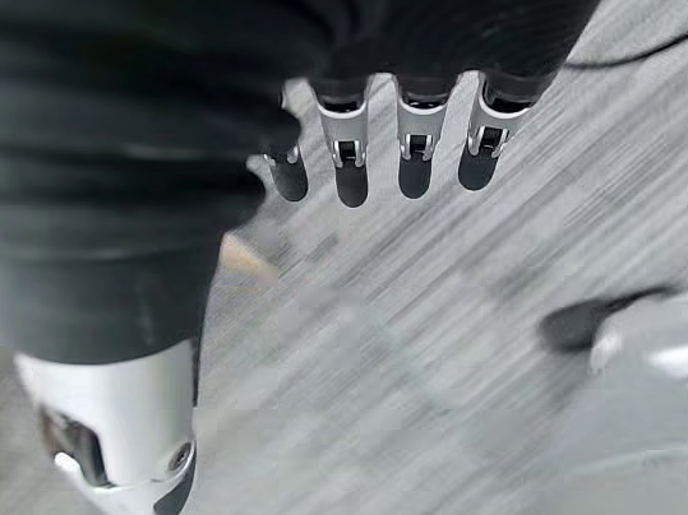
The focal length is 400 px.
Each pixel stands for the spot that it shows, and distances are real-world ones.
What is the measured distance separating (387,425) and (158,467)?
600 millimetres

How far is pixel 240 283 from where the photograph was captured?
2.381 feet

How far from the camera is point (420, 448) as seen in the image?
1.962ft

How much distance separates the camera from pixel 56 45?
0.123ft

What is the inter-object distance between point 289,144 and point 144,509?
3.00 inches

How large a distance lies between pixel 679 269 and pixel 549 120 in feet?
0.918

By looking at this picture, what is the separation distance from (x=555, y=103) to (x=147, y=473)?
0.725 metres

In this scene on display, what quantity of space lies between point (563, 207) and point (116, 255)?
0.663 meters

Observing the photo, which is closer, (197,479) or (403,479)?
(403,479)

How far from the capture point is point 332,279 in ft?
2.228

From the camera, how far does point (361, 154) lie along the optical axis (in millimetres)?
166

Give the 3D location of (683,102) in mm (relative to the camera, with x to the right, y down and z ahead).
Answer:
(484, -221, 591)

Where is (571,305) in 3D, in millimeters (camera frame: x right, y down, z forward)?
(324, 69, 577)

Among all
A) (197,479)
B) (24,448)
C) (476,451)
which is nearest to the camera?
(476,451)

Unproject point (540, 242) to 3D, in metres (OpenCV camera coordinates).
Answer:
(0.290, -0.021, 0.603)

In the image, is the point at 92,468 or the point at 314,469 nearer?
the point at 92,468

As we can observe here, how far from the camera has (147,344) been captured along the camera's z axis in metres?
0.055

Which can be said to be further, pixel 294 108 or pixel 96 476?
pixel 294 108

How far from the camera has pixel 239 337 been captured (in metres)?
0.707

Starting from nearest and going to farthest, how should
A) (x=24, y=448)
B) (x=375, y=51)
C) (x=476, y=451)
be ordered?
1. (x=375, y=51)
2. (x=476, y=451)
3. (x=24, y=448)

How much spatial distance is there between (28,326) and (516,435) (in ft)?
2.114

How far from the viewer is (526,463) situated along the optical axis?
560 millimetres

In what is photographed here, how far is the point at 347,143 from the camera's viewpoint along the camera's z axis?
0.154 meters
